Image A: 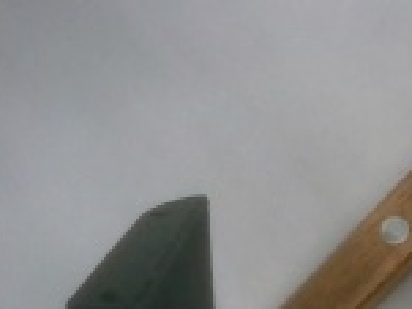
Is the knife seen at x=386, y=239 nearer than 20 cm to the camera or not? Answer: Yes
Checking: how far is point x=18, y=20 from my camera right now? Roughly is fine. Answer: Looks like 18 cm.
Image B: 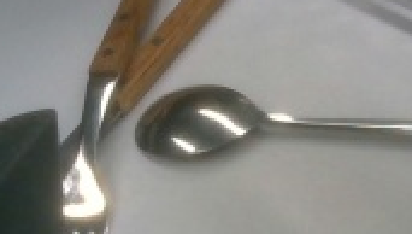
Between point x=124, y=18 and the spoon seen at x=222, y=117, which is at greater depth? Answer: Point x=124, y=18 is the more distant one.
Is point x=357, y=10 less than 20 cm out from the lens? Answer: No
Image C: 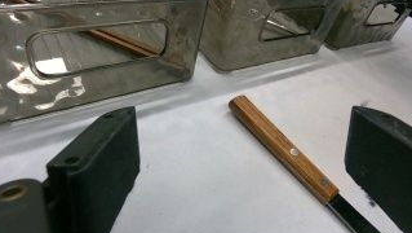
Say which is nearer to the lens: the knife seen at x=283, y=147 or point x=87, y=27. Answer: The nearer one is point x=87, y=27.
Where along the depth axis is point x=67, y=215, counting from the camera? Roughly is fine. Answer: The camera is 7 cm from point x=67, y=215.
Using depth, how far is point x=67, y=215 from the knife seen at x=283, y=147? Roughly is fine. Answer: roughly 15 cm
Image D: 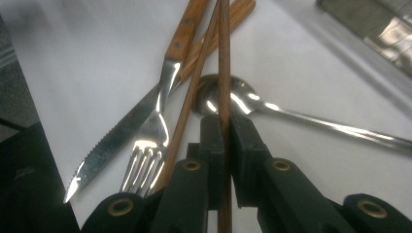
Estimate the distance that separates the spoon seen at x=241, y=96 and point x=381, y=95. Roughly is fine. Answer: About 10 cm apart.
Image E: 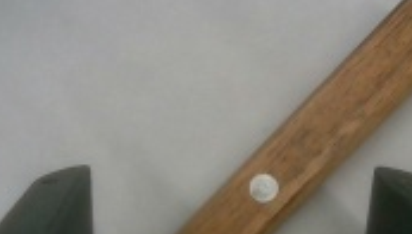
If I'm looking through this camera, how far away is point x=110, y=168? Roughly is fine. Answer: I'd estimate 12 cm.
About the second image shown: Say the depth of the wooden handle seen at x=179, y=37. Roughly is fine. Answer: It's roughly 24 cm from the lens.
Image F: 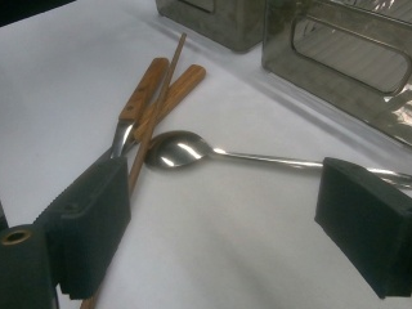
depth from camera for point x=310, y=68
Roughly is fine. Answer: The depth is 22 cm.
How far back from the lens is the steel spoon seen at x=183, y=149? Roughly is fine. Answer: Close to 21 cm.
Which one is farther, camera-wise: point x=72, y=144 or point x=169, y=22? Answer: Point x=169, y=22 is further.
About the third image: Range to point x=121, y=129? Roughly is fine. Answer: Point x=121, y=129 sits about 9 cm away.
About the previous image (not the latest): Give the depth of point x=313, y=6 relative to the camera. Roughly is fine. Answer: It's 14 cm away.
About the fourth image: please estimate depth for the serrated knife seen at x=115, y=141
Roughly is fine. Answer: That's 14 cm.
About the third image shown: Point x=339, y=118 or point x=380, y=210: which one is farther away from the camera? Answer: That's point x=339, y=118.
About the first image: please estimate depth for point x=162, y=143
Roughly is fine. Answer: Depth: 15 cm.
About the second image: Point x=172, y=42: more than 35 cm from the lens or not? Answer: No
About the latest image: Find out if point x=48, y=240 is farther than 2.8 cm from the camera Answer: Yes
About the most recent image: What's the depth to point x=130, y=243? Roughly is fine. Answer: I'd estimate 17 cm.
